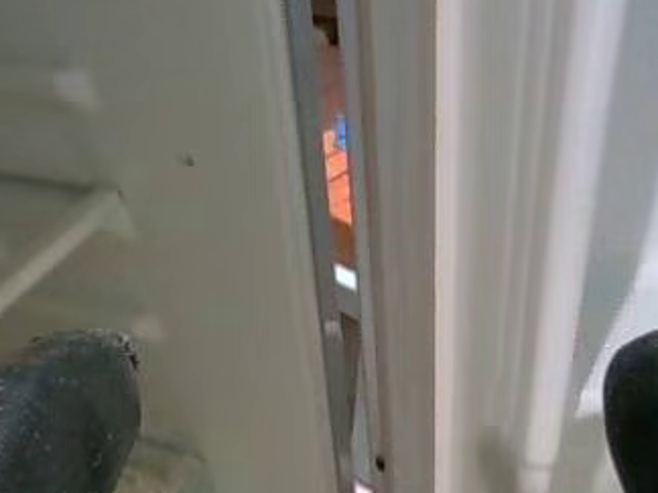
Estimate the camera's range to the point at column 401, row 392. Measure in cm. 37.7
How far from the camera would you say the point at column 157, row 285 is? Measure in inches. 15.7
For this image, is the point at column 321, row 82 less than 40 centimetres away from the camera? yep
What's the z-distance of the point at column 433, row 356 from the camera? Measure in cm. 34.7
